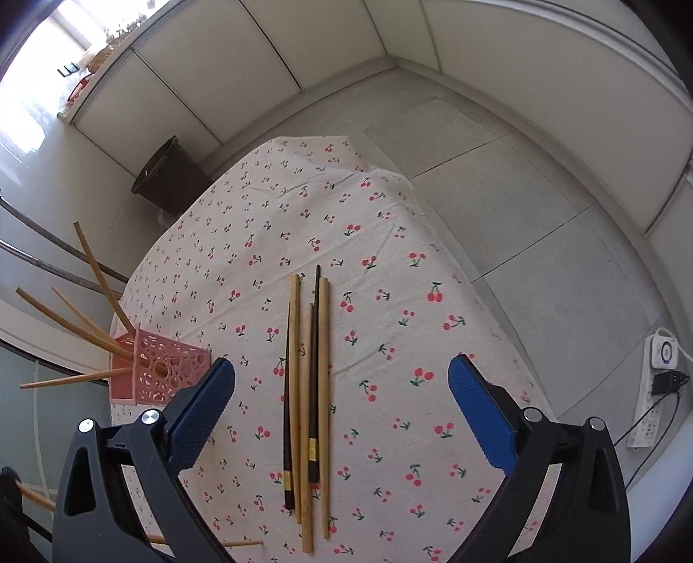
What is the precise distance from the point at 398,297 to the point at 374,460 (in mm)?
133

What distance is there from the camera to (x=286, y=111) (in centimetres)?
93.9

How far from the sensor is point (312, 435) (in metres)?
0.191

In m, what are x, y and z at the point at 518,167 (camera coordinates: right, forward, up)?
(0.419, 0.486, 0.281)

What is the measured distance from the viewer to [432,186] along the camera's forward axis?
1.839 feet

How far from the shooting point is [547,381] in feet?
1.060

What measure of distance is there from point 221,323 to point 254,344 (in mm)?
63

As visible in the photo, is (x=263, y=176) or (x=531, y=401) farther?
(x=263, y=176)

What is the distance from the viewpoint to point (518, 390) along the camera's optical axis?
14.9 centimetres

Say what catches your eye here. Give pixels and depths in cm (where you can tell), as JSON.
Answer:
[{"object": "power strip", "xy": [649, 416]}, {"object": "cherry-print tablecloth", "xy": [389, 260], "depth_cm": 23.1}, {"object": "pink basket", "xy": [160, 373], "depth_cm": 20.2}]

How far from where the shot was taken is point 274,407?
0.218 metres

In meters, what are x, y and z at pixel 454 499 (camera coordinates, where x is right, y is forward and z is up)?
(0.081, 0.133, -0.154)

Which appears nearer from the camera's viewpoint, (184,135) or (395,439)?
(395,439)

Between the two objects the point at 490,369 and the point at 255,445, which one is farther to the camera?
the point at 255,445

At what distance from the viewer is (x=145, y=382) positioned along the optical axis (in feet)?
0.587

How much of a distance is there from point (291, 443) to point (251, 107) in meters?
1.133

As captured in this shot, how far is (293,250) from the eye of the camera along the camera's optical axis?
0.919ft

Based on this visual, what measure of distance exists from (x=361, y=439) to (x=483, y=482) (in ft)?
0.331
